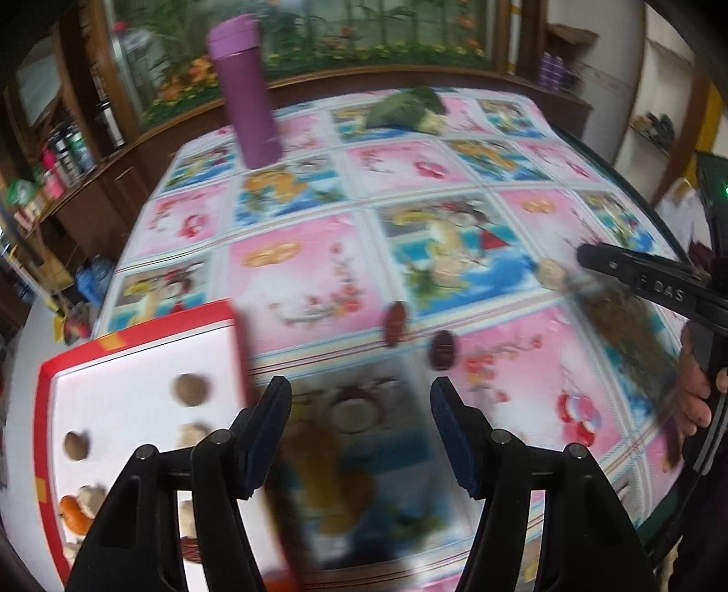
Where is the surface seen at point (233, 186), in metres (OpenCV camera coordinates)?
(-0.168, -0.161, 0.318)

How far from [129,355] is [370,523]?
22.5cm

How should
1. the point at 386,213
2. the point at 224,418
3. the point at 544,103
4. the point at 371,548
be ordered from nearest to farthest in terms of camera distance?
1. the point at 371,548
2. the point at 224,418
3. the point at 386,213
4. the point at 544,103

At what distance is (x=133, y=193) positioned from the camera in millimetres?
930

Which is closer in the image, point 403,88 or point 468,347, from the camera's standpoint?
point 468,347

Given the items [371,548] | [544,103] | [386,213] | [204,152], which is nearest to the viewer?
[371,548]

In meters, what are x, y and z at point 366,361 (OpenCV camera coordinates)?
(0.003, 0.034, 0.179)

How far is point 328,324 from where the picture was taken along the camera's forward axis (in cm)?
19.7

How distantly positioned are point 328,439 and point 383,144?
369 millimetres

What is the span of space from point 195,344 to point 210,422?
6.2 cm

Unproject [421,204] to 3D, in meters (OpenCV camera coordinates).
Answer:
(0.060, -0.103, 0.261)

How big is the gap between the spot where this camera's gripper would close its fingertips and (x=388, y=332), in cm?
5.6

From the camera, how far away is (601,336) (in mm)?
170

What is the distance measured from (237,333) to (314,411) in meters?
0.071

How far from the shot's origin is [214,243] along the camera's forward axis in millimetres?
257

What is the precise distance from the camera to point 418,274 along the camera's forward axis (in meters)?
0.215

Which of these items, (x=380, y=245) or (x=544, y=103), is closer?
(x=380, y=245)

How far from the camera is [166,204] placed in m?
0.308

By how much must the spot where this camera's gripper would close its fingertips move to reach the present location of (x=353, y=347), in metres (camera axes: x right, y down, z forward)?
(-0.005, -0.009, 0.055)

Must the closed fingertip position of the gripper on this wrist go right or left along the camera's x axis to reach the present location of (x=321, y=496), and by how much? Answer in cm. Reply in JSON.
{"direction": "left", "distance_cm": 2.3}

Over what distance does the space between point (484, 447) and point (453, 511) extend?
0.093 metres

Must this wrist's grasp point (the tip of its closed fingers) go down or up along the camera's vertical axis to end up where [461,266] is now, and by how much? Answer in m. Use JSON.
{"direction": "up", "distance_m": 0.067}

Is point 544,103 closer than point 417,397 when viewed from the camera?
No

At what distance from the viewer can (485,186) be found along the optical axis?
0.915 ft

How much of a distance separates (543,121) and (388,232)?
0.531 meters

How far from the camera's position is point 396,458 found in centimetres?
14.4

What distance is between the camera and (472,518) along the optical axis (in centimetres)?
11.8
